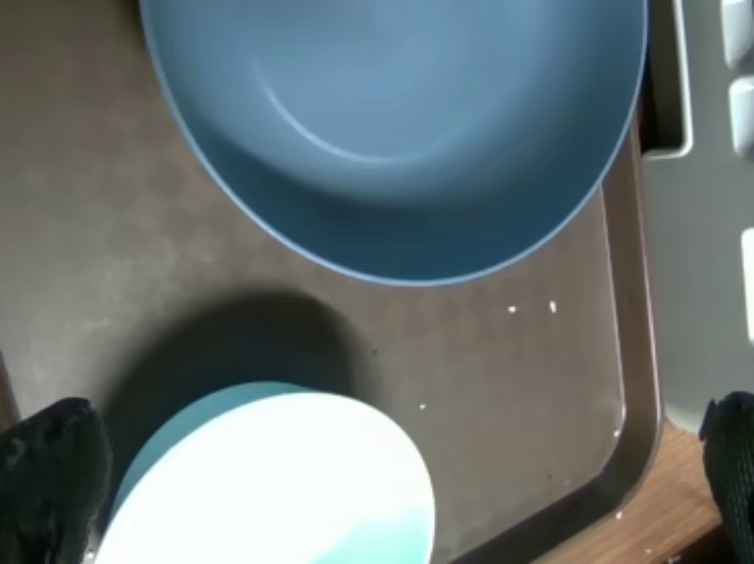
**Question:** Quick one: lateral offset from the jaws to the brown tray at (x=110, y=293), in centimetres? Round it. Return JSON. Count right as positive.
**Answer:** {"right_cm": -10}

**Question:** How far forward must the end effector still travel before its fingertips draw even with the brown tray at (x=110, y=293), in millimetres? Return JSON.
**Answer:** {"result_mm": 124}

